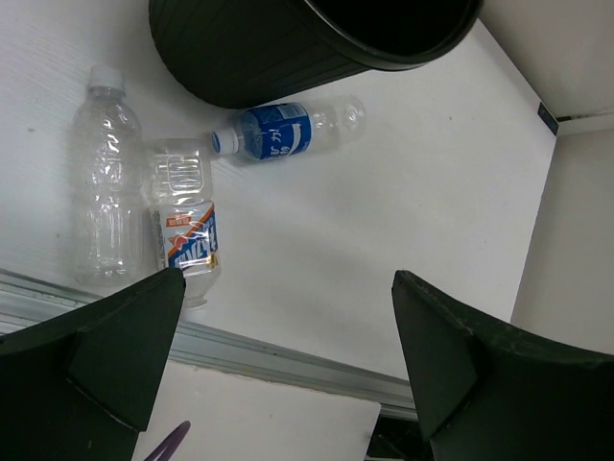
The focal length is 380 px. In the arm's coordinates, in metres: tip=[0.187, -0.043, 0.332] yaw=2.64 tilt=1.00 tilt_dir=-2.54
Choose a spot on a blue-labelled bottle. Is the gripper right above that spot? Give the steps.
Blue-labelled bottle: pixel (271, 132)
Going straight down, the gripper lands at: (137, 241)
Gap right in the picture ≈ 0.141 m
Gap up in the picture ≈ 0.123 m
Picture right, in the arm's axes = (cos(yaw), sin(yaw)) = (cos(2.64), sin(2.64)) = (-0.877, 0.481)
Picture up, in the arm's axes = (-sin(yaw), cos(yaw)) = (-0.481, -0.877)
Move = gap right × picture right + gap up × picture up = 0.141 × (-0.877, 0.481) + 0.123 × (-0.481, -0.877) = (-0.183, -0.040) m
Goal = tip + move = (0.187, -0.043) + (-0.183, -0.040) = (0.004, -0.083) m
Length of the move = √((-0.183)² + (-0.040)²) = 0.187 m
Lined up (within 0.02 m)? 0.187 ≥ 0.02, so no
